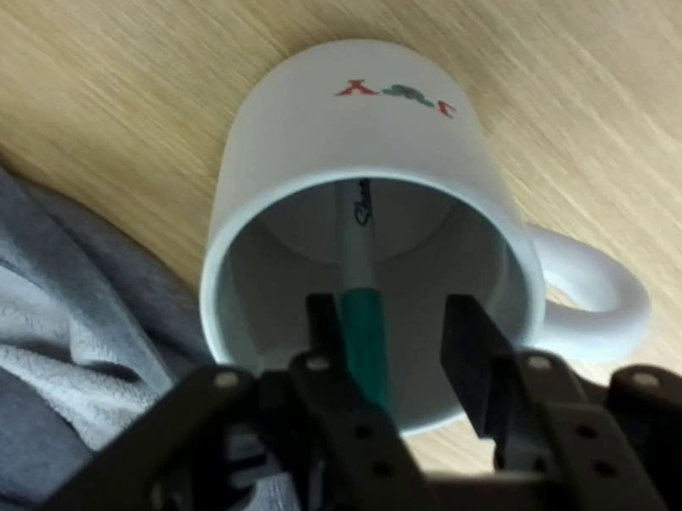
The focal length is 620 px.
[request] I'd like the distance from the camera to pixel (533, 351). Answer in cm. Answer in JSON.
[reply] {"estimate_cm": 13.4}
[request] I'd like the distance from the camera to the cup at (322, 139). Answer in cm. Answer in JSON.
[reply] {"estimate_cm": 15.3}
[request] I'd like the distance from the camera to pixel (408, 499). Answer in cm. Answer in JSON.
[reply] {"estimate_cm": 8.1}
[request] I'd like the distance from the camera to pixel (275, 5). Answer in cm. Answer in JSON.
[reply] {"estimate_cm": 21.5}
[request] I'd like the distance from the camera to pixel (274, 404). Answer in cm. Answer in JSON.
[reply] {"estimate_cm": 12.0}
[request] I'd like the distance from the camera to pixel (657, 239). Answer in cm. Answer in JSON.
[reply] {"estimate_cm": 27.2}
